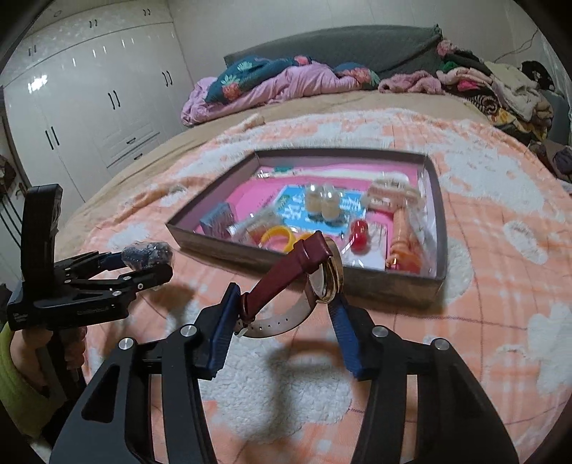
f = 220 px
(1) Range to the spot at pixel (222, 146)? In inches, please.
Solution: Approx. 24.6 inches
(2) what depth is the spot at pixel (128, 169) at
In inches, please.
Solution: Approx. 39.6 inches
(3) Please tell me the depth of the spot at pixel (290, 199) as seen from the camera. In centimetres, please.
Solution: Approx. 29.0 centimetres
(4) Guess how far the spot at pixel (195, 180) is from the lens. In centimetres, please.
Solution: Approx. 40.4 centimetres
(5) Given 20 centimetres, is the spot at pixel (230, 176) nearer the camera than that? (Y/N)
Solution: N
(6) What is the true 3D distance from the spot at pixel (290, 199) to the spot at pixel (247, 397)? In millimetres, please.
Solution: Approx. 236 millimetres
